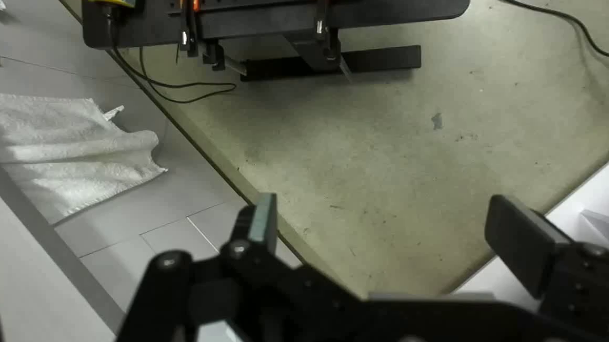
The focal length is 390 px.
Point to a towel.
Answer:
(64, 154)

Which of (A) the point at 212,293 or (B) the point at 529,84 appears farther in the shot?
(B) the point at 529,84

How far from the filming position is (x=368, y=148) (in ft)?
4.435

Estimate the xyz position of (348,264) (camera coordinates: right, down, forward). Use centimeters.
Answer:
(16.0, 33.8, 139.8)

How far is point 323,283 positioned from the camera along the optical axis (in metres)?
0.094

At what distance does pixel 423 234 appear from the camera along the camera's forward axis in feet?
4.332

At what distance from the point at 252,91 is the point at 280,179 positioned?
1.161ft

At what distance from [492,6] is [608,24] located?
324mm

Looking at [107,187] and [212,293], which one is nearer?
[212,293]

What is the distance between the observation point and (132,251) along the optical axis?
33.39 inches

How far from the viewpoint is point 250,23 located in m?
0.640

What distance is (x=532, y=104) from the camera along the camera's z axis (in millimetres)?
1188

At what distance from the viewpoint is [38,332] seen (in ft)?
1.822

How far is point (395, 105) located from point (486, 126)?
296mm

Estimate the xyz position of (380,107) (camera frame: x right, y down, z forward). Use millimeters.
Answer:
(262, -219, 1330)

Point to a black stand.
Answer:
(286, 22)

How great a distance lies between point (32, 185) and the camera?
0.758m

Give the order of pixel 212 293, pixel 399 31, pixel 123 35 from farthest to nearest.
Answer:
1. pixel 399 31
2. pixel 123 35
3. pixel 212 293

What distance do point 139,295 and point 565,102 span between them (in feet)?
4.504
